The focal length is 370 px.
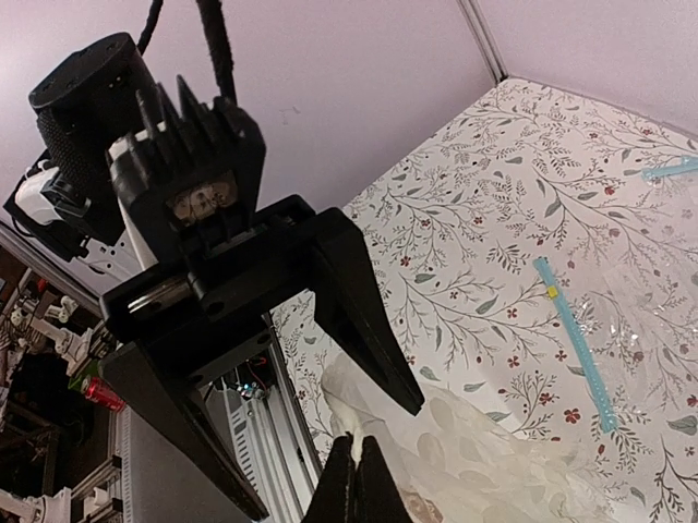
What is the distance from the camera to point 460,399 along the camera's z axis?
38.8 centimetres

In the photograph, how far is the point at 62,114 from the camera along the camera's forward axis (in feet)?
0.39

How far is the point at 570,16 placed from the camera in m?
0.46

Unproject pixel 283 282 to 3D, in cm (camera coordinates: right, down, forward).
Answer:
(-2.8, 0.9, 15.1)

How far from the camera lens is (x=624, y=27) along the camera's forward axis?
1.242 feet

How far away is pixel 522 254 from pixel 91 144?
0.47 metres

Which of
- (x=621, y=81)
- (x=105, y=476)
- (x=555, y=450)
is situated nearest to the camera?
(x=555, y=450)

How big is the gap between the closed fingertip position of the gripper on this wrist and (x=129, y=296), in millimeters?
102

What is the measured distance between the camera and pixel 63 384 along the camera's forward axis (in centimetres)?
276.6

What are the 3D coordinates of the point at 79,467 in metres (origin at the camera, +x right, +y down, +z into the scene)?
(-2.288, 1.756, 2.209)

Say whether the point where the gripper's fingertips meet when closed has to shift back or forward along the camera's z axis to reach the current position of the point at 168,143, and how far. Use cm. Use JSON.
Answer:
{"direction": "back", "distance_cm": 2.5}

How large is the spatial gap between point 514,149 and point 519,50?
0.891 feet

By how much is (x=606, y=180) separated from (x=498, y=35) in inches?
17.10

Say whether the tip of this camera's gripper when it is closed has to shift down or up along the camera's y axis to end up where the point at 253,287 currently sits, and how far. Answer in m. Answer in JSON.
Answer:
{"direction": "up", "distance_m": 0.042}

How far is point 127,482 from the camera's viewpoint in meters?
0.60

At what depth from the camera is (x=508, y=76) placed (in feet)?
2.34

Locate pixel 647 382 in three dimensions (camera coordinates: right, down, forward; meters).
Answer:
(0.295, 0.123, 0.274)

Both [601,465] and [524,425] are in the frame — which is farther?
[524,425]

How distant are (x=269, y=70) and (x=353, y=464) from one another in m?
0.67

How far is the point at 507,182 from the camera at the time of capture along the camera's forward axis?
0.54m

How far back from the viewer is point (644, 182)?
1.289ft

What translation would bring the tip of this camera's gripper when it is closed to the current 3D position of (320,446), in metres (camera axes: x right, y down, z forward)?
(-0.041, 0.193, 0.354)

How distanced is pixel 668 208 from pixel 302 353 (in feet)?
1.86

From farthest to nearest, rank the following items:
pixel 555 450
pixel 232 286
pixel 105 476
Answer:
1. pixel 105 476
2. pixel 555 450
3. pixel 232 286

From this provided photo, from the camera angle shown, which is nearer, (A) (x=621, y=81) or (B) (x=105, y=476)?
(A) (x=621, y=81)

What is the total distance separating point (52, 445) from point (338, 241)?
390.0 cm

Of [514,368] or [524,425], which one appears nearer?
[524,425]
